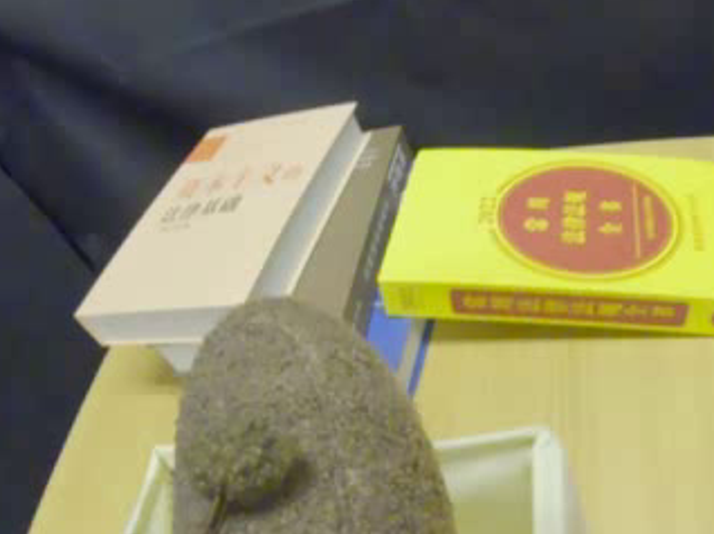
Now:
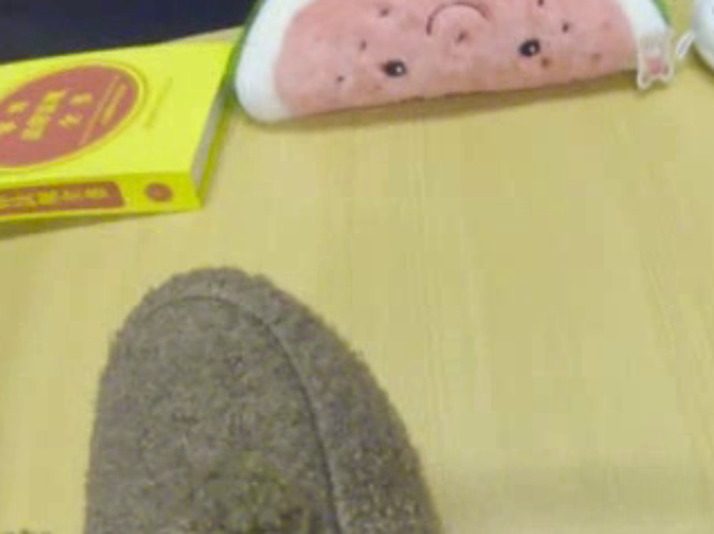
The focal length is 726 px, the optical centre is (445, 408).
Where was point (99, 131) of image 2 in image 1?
[650, 246]
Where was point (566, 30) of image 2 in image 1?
out of view
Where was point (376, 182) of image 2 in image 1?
out of view
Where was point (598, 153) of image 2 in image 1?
out of view
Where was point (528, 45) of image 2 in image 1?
out of view
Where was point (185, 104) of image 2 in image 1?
out of view
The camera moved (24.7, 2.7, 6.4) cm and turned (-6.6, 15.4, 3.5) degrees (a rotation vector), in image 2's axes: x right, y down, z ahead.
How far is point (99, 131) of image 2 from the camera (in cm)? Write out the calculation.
Match in image 1: (650, 246)
Lens distortion: too large to triangulate
Depth ~ 42.3 cm
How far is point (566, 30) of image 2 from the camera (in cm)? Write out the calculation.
Match in image 1: out of view, so can't triangulate
Depth ~ 41.1 cm
